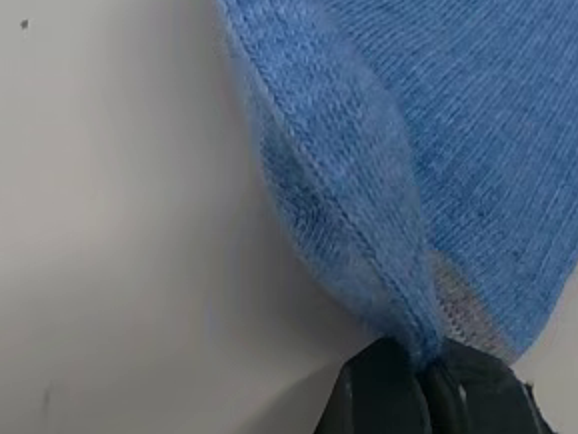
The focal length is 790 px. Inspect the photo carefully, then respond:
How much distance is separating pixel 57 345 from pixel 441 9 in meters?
0.075

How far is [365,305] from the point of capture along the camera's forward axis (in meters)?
0.085

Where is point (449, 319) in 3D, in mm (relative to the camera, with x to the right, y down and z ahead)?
(20, 13, 96)

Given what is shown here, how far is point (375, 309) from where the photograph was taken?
8.3 cm

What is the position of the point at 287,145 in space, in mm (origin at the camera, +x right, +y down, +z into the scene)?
(0, -7, 80)

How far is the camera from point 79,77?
125 millimetres

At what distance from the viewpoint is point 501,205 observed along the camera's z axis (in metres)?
0.109

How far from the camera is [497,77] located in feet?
0.396

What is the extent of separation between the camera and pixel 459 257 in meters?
0.101

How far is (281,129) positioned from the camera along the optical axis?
0.080 meters

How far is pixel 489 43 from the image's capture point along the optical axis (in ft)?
0.405

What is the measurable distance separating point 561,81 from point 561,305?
1.43 inches

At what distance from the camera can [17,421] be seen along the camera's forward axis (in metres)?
0.100

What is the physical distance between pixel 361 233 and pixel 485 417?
0.073ft

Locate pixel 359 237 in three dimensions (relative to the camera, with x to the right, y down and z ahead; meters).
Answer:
(0.007, 0.002, 0.080)

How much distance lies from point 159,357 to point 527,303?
51 mm

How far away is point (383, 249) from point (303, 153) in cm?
1.3

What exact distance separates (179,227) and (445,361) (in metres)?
0.053
